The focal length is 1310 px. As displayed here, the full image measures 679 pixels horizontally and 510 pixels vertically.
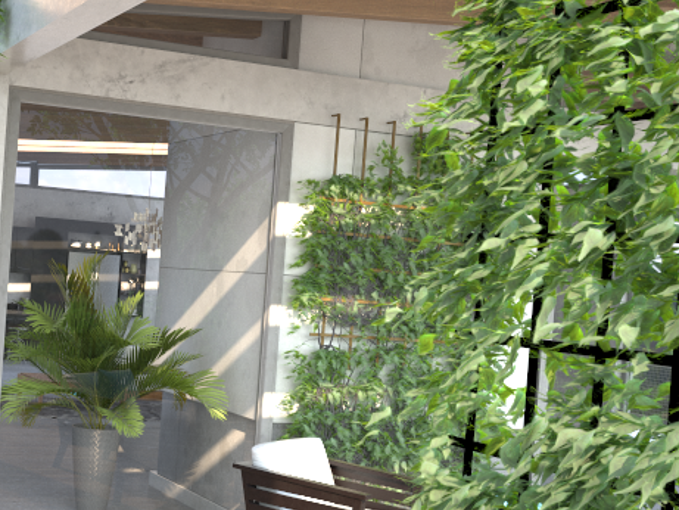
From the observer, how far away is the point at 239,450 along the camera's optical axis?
26.8 ft

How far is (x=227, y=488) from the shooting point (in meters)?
8.13

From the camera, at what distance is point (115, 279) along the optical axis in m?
7.78

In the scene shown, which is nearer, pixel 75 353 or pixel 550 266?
pixel 550 266

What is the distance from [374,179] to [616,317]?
20.7 feet

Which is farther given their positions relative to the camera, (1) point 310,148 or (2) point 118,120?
(1) point 310,148

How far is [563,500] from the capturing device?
2.26 metres

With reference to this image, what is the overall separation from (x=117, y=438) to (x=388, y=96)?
2.80m

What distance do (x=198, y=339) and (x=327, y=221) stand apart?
1.10m

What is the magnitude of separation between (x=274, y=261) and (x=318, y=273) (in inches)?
11.3

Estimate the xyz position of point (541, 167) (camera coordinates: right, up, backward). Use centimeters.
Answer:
(38, 17, -253)

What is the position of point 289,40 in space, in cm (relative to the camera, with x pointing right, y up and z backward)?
(-32, 134, -824)

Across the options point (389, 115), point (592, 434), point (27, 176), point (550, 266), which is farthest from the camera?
point (389, 115)

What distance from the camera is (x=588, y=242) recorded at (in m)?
2.23

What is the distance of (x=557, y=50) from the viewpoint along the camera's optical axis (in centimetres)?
247

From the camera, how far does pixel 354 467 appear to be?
24.4 ft

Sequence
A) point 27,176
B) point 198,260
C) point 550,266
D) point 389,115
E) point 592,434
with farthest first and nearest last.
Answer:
point 389,115
point 198,260
point 27,176
point 550,266
point 592,434

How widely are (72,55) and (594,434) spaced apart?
5894mm

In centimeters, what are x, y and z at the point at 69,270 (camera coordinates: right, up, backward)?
(-160, -9, -765)

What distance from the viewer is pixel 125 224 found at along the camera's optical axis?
7.81m

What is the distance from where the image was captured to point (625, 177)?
2323mm

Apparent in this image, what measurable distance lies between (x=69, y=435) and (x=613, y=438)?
5.83 meters

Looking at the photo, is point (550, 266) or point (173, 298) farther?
point (173, 298)
